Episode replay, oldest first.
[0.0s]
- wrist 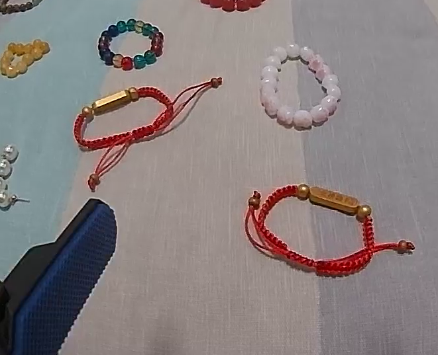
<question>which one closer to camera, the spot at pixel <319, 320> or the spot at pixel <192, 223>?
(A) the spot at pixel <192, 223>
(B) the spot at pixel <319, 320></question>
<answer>B</answer>
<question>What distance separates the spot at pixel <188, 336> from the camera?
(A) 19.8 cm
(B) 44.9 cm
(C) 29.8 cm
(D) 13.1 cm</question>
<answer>A</answer>
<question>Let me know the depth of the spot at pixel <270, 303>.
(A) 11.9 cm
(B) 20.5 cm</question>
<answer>B</answer>
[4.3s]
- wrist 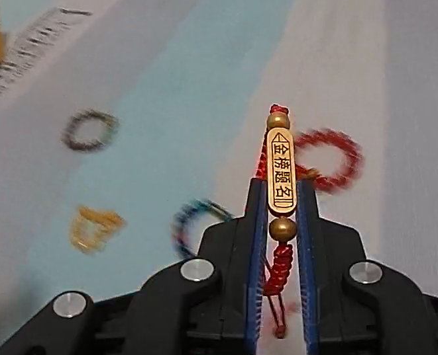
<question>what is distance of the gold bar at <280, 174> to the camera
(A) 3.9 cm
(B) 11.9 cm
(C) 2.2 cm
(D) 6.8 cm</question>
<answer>B</answer>
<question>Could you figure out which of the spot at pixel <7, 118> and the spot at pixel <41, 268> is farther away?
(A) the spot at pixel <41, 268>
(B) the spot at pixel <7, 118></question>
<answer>B</answer>
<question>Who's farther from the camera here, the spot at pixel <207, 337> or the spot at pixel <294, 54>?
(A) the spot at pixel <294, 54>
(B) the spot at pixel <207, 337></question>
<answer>A</answer>
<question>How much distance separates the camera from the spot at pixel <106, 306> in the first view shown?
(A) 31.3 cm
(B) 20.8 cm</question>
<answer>B</answer>
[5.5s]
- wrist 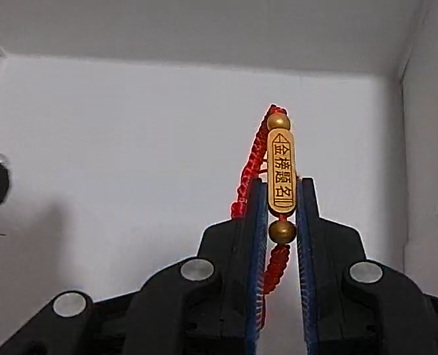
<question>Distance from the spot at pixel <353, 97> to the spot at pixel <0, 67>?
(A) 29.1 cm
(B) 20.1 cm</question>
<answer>A</answer>
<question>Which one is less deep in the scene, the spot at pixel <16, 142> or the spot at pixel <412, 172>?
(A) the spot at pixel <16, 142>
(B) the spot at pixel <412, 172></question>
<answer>B</answer>
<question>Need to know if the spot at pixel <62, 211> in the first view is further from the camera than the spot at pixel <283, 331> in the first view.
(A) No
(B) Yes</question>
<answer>B</answer>
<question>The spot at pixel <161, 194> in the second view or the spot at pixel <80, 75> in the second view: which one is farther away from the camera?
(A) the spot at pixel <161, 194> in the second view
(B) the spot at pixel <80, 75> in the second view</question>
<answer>B</answer>
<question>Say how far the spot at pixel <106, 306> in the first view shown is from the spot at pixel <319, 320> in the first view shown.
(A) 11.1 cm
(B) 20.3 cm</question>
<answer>A</answer>
